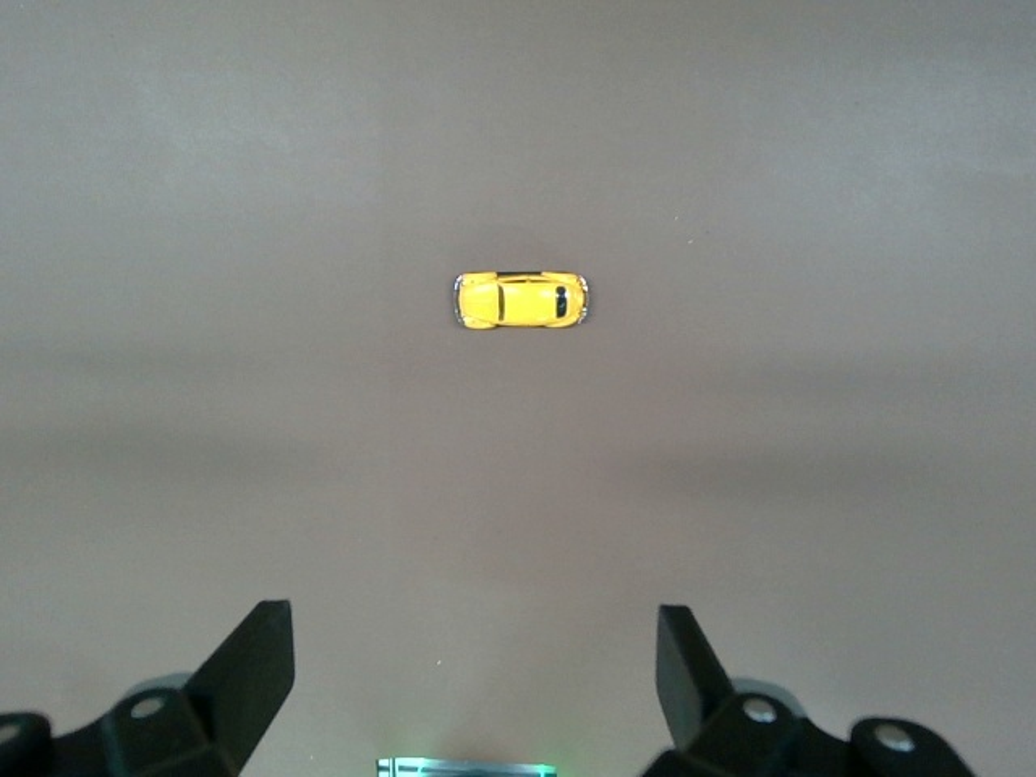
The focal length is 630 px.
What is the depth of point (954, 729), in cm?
63.7
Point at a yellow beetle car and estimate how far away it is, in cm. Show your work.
Position in the image: (491, 300)
Endpoints: (455, 300), (588, 300)
Span in pixels = 588 - 455 = 133 px
Physical span: about 11.1 cm
Depth = focal length * physical span / span in pixels = 630 * 11.1 / 133 = 52.6 cm
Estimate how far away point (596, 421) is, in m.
0.57
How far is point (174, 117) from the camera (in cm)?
51.4
